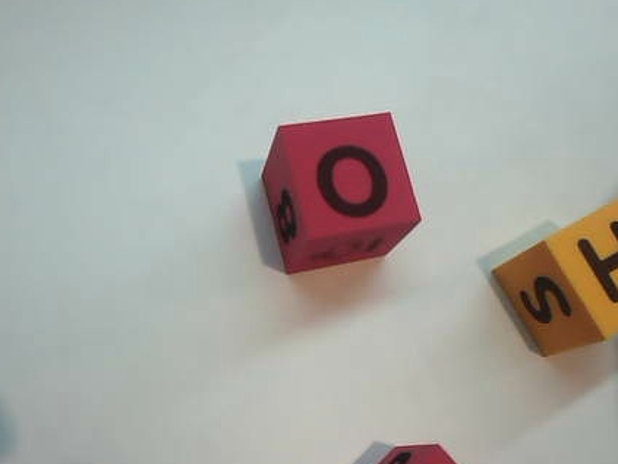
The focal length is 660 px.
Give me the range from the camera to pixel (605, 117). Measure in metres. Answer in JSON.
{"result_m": 0.376}
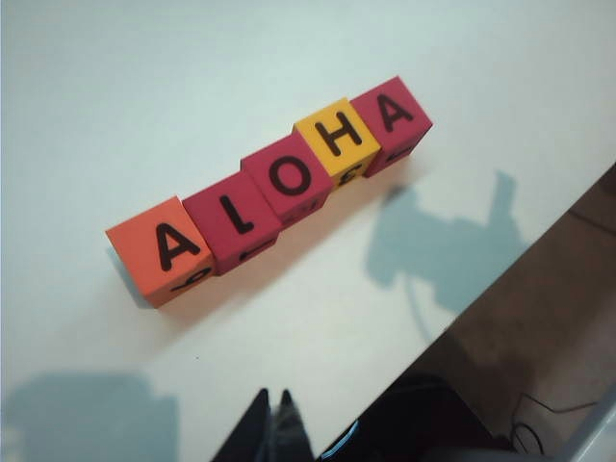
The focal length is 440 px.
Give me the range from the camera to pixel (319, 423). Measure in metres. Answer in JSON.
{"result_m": 0.320}
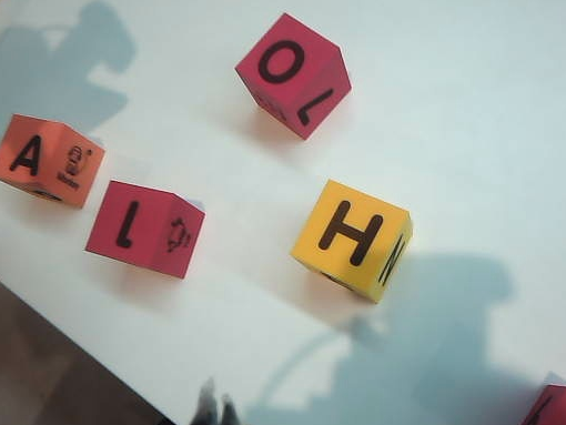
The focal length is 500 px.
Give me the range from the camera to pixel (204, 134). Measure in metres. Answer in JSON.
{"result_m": 0.386}
